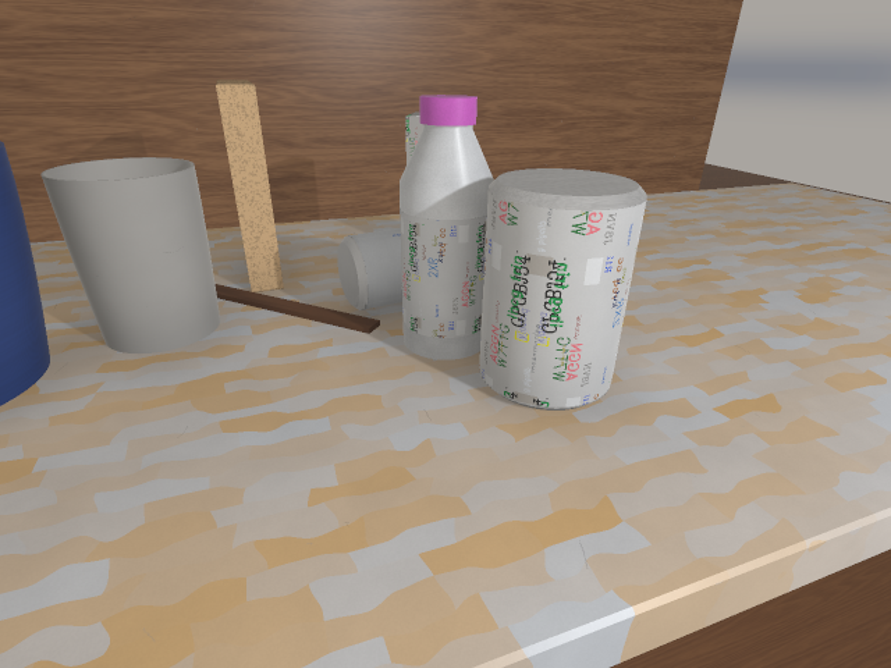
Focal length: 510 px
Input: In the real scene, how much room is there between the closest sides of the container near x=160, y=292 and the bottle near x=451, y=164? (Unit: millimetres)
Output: 122
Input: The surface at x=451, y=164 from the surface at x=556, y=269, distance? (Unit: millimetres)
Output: 83
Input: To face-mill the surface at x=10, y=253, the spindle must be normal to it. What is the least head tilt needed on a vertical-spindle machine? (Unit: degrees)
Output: 84
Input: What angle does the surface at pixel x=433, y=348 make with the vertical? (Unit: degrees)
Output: 0
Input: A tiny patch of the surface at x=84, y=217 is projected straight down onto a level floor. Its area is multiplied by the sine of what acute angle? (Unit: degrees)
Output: 1
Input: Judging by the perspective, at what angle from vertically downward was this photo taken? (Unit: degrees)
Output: 62
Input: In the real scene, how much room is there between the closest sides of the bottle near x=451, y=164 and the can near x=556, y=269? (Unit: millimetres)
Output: 8
